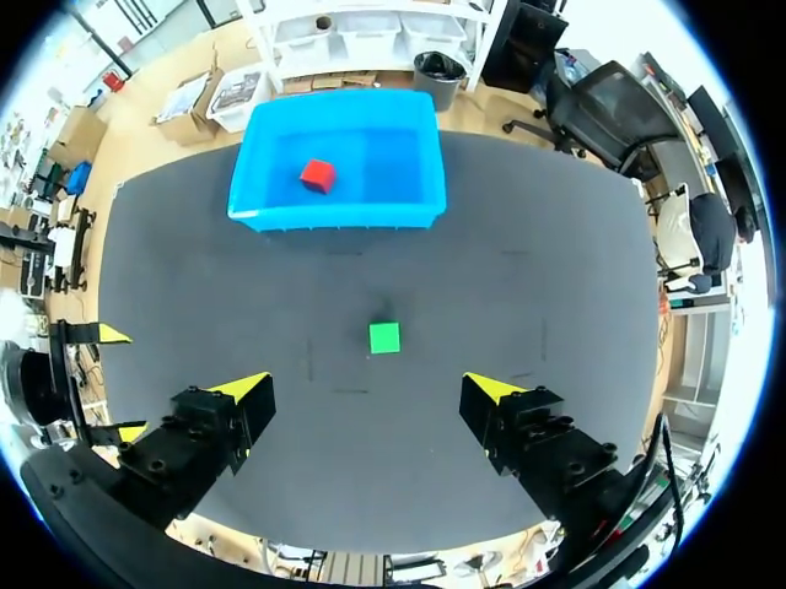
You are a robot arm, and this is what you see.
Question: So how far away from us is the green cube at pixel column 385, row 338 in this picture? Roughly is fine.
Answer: 10 inches.

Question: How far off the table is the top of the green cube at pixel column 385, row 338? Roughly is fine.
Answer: It reaches 1 inch.

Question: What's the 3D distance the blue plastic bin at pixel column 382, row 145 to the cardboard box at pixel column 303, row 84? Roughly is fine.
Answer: 50 inches

